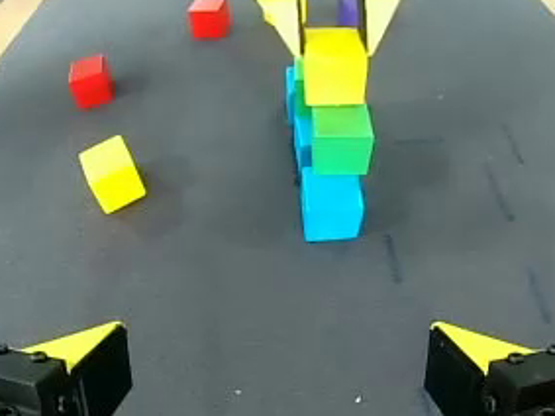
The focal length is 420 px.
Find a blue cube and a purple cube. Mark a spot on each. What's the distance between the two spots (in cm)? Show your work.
Blue cube: pixel (330, 197), depth ~ 21.3 cm
Purple cube: pixel (344, 6), depth ~ 35.6 cm
Difference across the image ~ 17.2 cm
Depth difference = 35.6 - 21.3 = 14.3 cm
Total distance = sqrt(difference across the image**2 + depth difference**2) = sqrt(17.2**2 + 14.3**2) = 22.4 cm
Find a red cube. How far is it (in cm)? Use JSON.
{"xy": [91, 81], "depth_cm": 29.6}
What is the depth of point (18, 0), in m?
2.286
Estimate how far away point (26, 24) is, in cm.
43.4
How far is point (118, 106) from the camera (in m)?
0.311
